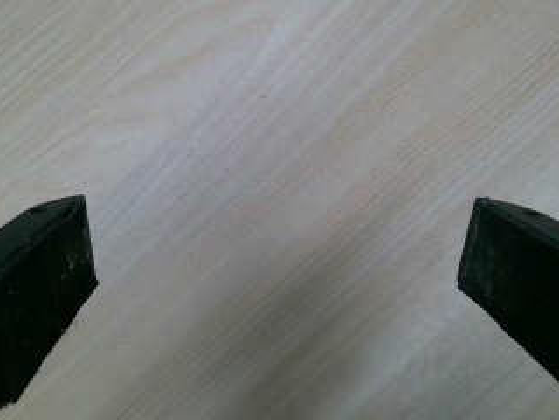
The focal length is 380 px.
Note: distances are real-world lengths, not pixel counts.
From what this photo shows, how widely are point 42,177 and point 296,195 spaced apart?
106 millimetres

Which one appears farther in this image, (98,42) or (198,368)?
(98,42)

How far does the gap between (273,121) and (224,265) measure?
0.06m

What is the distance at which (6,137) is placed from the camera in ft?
0.51

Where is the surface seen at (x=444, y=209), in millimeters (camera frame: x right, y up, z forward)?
(60, 0, 144)

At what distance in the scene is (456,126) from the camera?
0.485ft

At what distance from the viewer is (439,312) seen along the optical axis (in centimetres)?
13.9

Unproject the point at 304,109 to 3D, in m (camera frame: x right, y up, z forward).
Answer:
(0.010, 0.040, 0.151)

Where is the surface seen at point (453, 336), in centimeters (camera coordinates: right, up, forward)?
(6.1, -4.4, 13.7)

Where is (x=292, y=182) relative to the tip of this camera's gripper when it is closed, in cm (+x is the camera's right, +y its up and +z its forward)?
(0.4, 1.2, 3.5)

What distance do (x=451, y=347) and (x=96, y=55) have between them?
18.2 cm

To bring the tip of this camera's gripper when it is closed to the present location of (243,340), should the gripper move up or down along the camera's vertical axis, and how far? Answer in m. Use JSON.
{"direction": "down", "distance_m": 0.046}

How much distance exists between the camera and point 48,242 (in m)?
0.07

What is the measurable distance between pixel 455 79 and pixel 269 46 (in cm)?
7.3

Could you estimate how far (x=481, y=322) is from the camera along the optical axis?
13.8cm

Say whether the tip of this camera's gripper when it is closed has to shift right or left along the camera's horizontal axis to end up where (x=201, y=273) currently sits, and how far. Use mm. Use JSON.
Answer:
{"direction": "left", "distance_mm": 31}

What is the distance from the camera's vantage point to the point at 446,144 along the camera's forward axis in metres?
0.15

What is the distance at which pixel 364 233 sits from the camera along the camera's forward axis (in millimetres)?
144

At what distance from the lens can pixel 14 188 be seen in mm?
151

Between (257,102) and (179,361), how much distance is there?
0.344 ft

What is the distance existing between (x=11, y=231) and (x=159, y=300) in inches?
3.12

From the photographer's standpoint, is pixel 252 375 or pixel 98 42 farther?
pixel 98 42

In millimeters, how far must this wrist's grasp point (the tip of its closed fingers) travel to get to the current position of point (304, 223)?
34

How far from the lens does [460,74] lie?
150 millimetres
